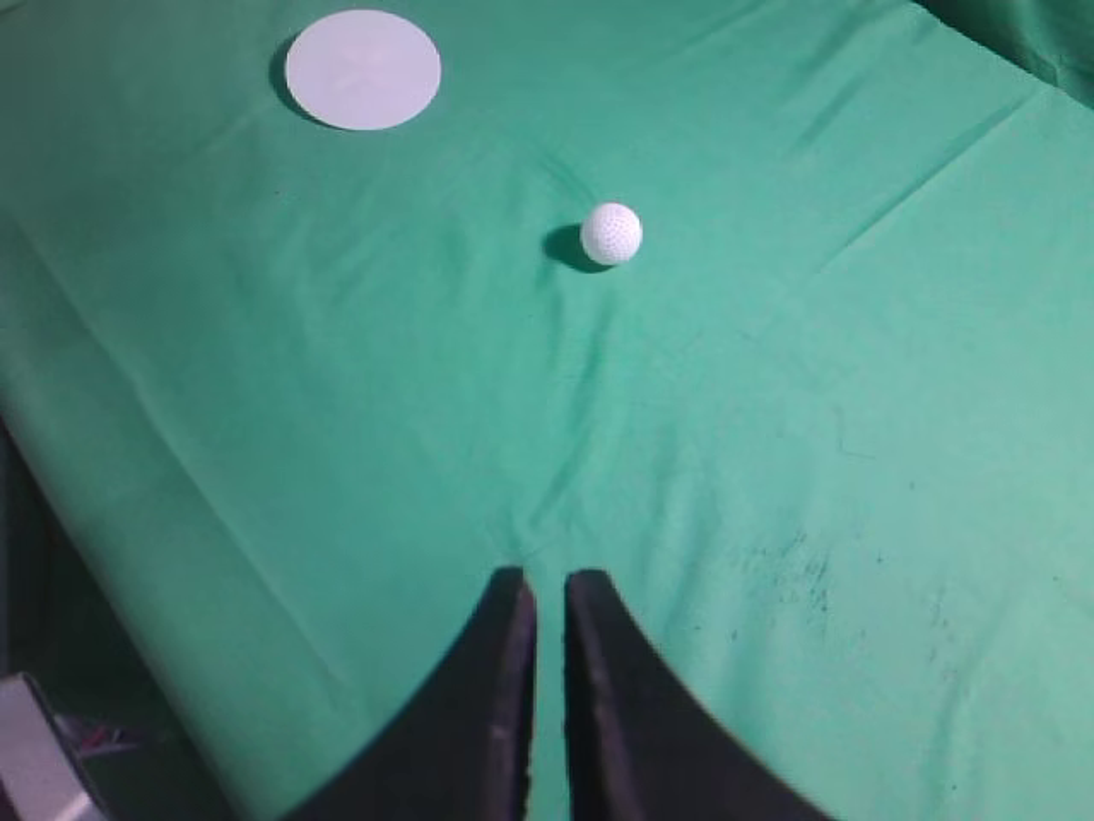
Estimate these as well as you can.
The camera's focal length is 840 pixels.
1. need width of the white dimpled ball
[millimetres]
Approximately 40 mm
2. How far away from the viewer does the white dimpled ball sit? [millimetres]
Approximately 543 mm
